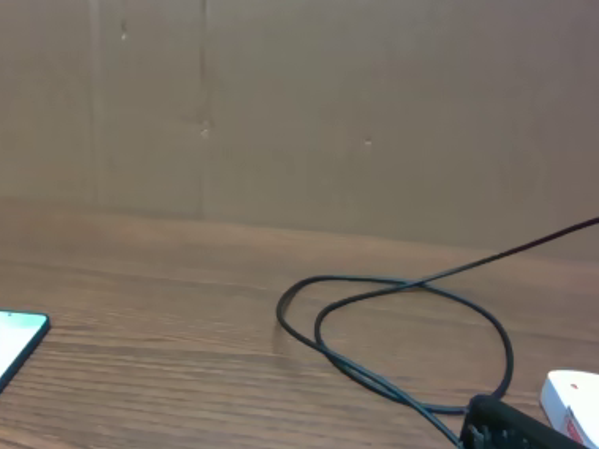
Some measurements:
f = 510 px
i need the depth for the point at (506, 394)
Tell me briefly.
395mm from the camera.
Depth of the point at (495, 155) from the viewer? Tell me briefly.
593mm.
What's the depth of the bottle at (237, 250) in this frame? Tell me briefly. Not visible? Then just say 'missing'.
missing
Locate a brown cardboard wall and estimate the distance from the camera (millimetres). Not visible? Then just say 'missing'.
(220, 78), 587mm
